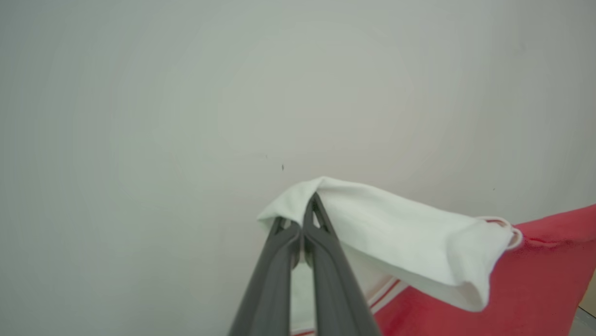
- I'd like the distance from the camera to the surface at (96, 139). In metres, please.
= 0.283
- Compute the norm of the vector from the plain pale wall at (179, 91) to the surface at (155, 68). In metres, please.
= 0.037
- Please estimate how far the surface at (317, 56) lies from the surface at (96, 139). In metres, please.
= 0.323
